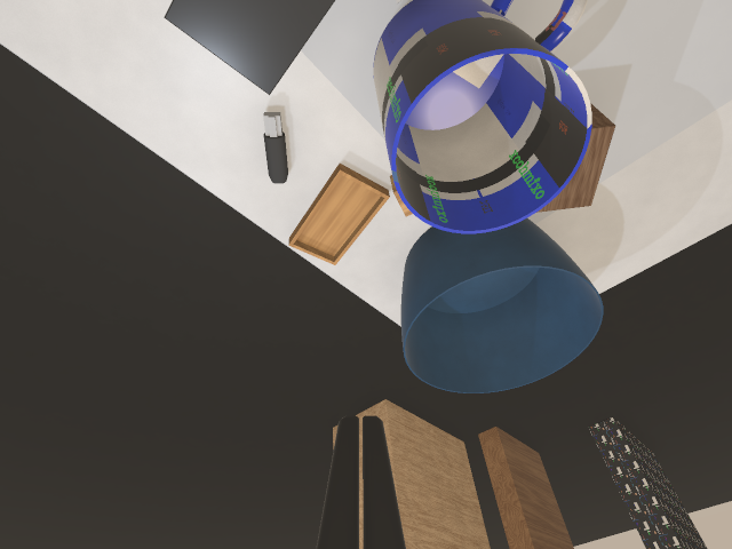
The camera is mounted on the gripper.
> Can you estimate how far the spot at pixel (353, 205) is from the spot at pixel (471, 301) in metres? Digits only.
0.177
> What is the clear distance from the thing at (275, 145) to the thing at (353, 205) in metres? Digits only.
0.030
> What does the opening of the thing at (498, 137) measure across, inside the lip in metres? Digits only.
0.092
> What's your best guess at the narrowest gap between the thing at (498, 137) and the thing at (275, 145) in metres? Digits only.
0.069
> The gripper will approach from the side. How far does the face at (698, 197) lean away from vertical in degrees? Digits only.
90
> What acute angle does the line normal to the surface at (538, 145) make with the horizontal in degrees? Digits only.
1
